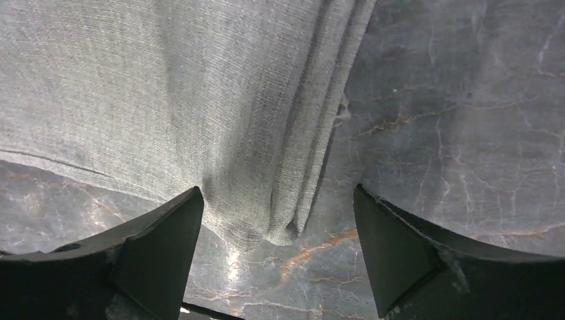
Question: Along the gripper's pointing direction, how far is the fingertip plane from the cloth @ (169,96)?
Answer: 3.5 cm

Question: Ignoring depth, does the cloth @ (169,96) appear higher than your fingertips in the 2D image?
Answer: yes

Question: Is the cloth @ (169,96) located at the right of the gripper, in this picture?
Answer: no

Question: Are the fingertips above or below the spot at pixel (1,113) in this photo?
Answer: below

